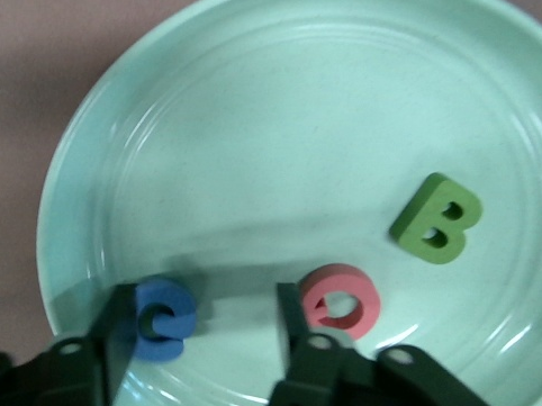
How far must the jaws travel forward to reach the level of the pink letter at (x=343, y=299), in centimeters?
1.0 centimeters.
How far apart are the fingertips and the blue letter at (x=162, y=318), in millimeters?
18 millimeters.
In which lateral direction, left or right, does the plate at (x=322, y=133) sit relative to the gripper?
Right.
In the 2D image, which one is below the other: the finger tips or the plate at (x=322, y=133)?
The finger tips.
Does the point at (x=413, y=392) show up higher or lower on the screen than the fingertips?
Lower.
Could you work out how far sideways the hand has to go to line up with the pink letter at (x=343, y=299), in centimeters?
Right by 5.5 centimeters.
